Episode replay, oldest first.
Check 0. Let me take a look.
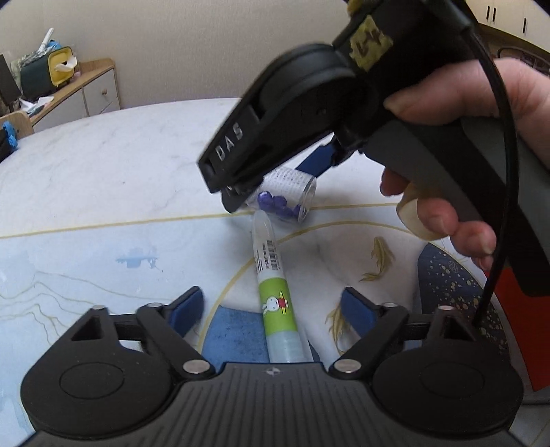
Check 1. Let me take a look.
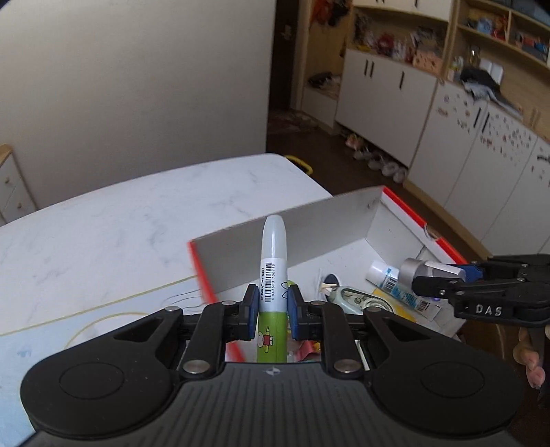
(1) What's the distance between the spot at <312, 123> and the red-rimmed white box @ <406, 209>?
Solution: approx. 2.579 m
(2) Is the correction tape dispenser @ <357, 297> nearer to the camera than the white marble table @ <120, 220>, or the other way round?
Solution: the correction tape dispenser
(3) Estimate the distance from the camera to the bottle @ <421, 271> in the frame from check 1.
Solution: approx. 0.206 m
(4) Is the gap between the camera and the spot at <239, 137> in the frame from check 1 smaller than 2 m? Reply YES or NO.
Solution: YES
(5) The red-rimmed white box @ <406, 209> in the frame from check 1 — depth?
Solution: approx. 0.312 m
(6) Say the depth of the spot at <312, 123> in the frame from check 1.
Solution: approx. 2.618 m
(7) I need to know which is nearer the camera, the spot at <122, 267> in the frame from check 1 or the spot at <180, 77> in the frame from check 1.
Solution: the spot at <122, 267> in the frame from check 1
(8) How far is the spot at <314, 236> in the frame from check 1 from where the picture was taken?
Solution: approx. 0.339 m
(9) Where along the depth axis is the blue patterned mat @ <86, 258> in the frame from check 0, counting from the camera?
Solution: approx. 0.171 m
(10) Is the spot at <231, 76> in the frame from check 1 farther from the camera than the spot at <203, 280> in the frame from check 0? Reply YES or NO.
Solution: YES
